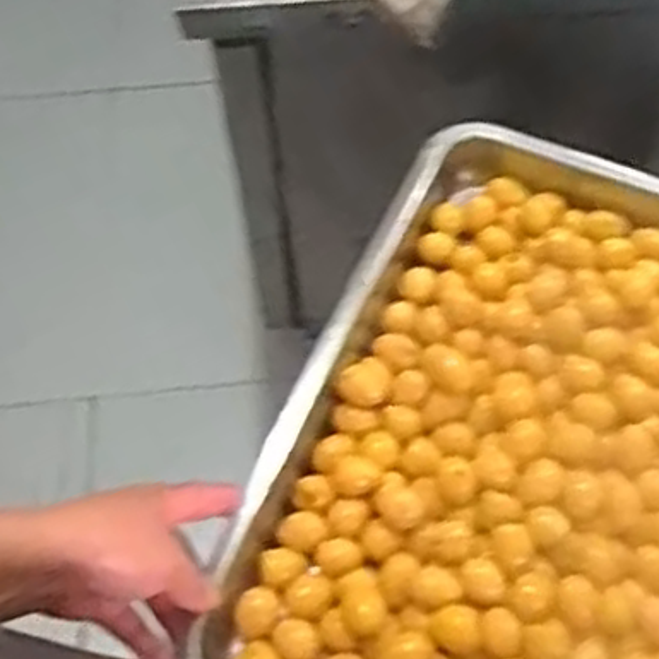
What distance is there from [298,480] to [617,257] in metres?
0.273

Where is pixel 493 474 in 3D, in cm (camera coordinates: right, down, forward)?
(10.2, 8.9, 67.9)

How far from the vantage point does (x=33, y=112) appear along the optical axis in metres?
2.040

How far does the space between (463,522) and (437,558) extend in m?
0.028

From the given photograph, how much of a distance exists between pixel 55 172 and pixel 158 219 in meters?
0.212

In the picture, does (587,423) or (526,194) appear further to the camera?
(526,194)

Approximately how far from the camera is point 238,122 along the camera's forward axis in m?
1.271

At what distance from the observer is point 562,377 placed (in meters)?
0.713

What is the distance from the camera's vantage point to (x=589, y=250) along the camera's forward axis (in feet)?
2.509

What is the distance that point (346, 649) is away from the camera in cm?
65.3

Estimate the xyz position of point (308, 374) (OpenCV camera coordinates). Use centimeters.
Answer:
(-1.2, 2.8, 71.1)

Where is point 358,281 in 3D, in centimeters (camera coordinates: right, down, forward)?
(2.0, -3.3, 73.6)

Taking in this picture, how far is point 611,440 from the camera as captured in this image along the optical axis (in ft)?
2.268

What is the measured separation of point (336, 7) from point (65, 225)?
1296 mm

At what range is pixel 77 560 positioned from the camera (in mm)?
549

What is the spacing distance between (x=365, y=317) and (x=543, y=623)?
0.240m

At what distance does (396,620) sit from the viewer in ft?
2.151

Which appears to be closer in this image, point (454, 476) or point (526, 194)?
point (454, 476)

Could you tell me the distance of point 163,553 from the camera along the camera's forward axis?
22.74 inches

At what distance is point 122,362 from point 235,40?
1296mm

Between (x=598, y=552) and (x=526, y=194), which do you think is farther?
(x=526, y=194)
